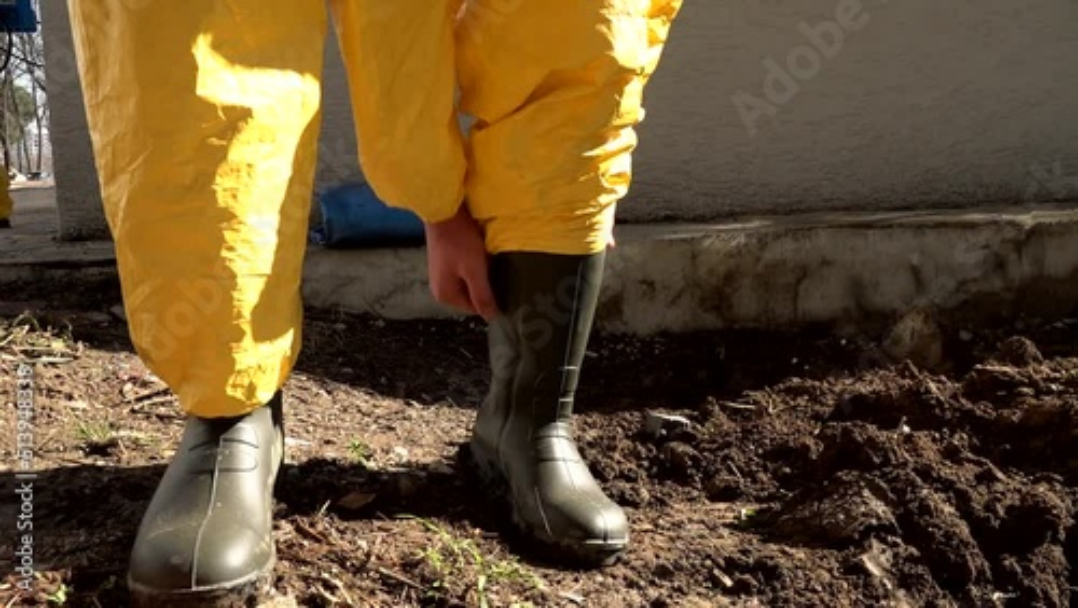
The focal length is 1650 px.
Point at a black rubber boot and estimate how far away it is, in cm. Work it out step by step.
Pixel: (544, 408)
Edge pixels: (529, 253), (559, 561)
Size in pixels = sqrt((559 - 529)^2 + (561 - 253)^2) = 309 px
True size ≈ 34.0 cm
Depth = focal length * true size / size in pixels = 1650 * 34.0 / 309 = 181.6 cm
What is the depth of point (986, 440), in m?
2.09
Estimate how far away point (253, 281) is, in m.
1.59
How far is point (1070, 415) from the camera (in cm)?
207.1
